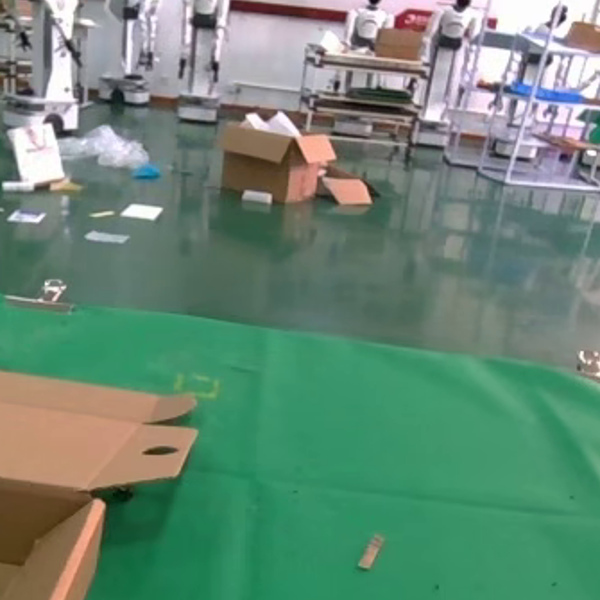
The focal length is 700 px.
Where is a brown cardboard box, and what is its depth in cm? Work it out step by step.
Pixel: (273, 163)
Edge pixels: (225, 158), (319, 171)
Span in pixels = sqrt((319 - 225)^2 + (171 - 158)^2) = 95 px
Actual span: about 57.1 cm
Depth = focal length * actual span / span in pixels = 700 * 57.1 / 95 = 420.7 cm
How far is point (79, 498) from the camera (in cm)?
38.8
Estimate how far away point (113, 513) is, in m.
0.461
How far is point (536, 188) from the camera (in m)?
5.086
